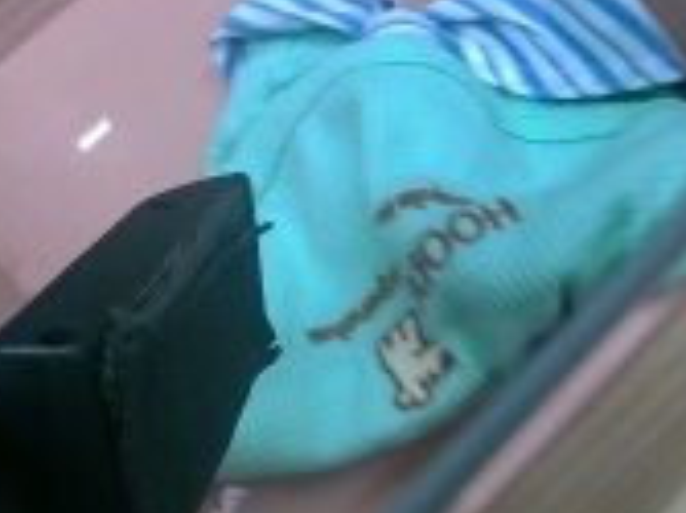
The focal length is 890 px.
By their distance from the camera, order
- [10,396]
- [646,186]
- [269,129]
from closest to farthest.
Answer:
[10,396], [646,186], [269,129]

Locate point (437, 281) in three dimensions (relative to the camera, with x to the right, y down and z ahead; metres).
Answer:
(0.022, 0.006, 0.201)

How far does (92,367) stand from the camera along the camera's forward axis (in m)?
0.074

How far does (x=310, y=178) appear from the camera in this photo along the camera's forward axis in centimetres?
23.9

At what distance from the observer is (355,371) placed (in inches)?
8.63

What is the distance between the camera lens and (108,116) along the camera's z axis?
12.12 inches

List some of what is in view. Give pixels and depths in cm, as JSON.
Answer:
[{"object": "cloth", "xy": [462, 231], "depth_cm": 20.1}]

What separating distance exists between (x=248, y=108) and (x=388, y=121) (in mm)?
60

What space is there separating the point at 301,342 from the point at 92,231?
0.093 metres

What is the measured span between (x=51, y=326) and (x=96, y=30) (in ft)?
0.883

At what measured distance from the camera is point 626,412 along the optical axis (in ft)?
0.730

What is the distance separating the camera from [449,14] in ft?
0.819

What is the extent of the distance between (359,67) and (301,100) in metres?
0.021

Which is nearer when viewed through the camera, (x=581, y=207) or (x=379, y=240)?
(x=581, y=207)

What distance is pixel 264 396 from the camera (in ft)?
0.731

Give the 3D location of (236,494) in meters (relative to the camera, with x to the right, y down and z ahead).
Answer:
(-0.027, 0.063, 0.244)

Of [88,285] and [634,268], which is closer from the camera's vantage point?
[88,285]

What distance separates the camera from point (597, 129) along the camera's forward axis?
0.228 metres
